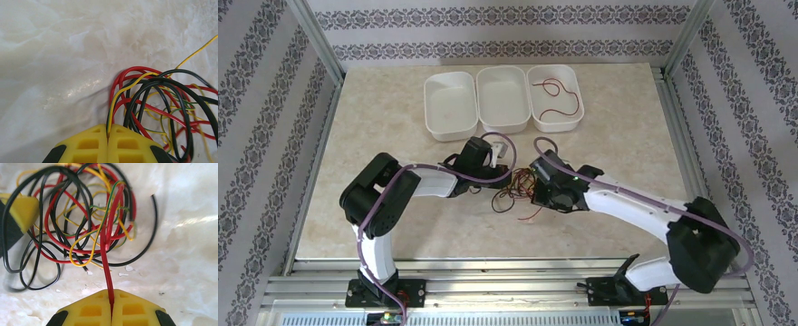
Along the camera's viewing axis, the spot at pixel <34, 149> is 8.0 cm out.
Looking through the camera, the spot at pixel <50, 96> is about 8.9 cm away.
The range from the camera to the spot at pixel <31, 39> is 8.8 cm.
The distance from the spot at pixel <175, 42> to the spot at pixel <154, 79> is 11.6 cm.
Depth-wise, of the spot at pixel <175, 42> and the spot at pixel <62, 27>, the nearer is the spot at pixel <62, 27>.
